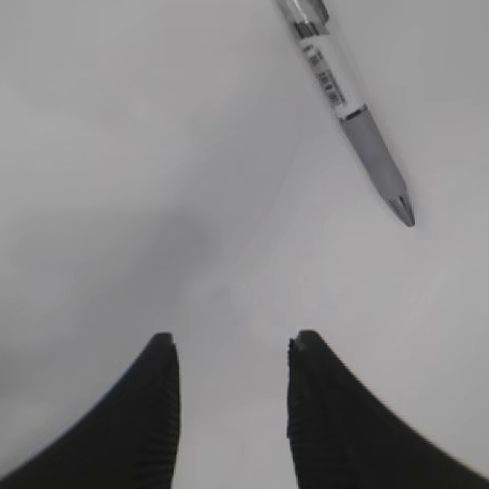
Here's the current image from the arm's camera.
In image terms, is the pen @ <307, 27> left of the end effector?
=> no
